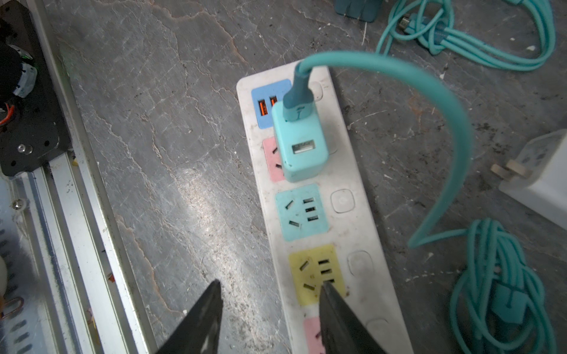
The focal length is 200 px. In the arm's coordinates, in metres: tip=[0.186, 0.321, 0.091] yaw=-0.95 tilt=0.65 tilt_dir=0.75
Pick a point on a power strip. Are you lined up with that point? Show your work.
Power strip: at (325, 246)
Where the gripper would land if it went straight down: (276, 263)
Offset right in the image ≈ 0.036 m
Offset up in the image ≈ 0.011 m
Image right, in the arm's axes = (cos(yaw), sin(yaw)) = (cos(-0.95), sin(-0.95)) = (0.582, -0.813)
Image up, in the arm's axes = (-sin(yaw), cos(yaw)) = (0.813, 0.582)
Move = offset right · image right + offset up · image up = 0.036 · (0.582, -0.813) + 0.011 · (0.813, 0.582) = (0.030, -0.023) m
New position = tip + move = (0.186, 0.321) + (0.030, -0.023) = (0.216, 0.298) m
Length of the move = √(0.030² + (-0.023)²) = 0.038 m
Lined up (within 0.02 m)? 0.038 ≥ 0.02, so no
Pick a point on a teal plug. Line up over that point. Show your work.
Teal plug: at (298, 129)
Where the gripper would land if it went straight down: (276, 263)
Offset right in the image ≈ 0.017 m
Offset up in the image ≈ 0.077 m
Image right, in the arm's axes = (cos(yaw), sin(yaw)) = (cos(-0.95), sin(-0.95)) = (0.582, -0.813)
Image up, in the arm's axes = (-sin(yaw), cos(yaw)) = (0.813, 0.582)
Move = offset right · image right + offset up · image up = 0.017 · (0.582, -0.813) + 0.077 · (0.813, 0.582) = (0.072, 0.031) m
New position = tip + move = (0.186, 0.321) + (0.072, 0.031) = (0.258, 0.352) m
Length of the move = √(0.072² + 0.031²) = 0.078 m
Lined up before the move (within 0.02 m)? 0.078 ≥ 0.02, so no
